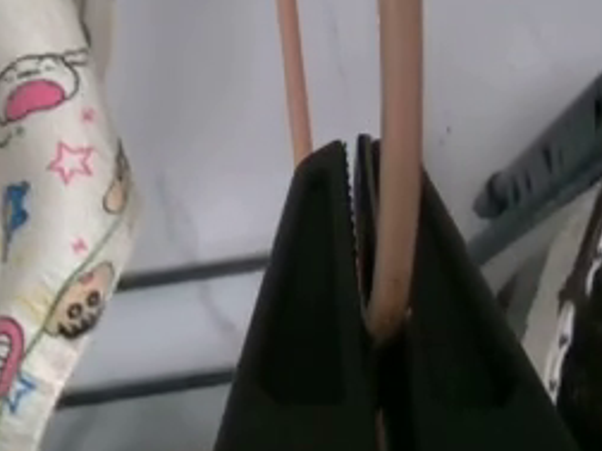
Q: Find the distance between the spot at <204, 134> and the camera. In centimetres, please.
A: about 112 centimetres
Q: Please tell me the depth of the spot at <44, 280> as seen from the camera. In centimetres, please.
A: about 37 centimetres
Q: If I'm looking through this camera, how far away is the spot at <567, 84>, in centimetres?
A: about 113 centimetres
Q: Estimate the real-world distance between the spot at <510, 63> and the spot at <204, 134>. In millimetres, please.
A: about 463 millimetres
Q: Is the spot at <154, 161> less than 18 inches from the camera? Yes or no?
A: no
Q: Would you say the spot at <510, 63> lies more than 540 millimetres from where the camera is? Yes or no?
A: yes
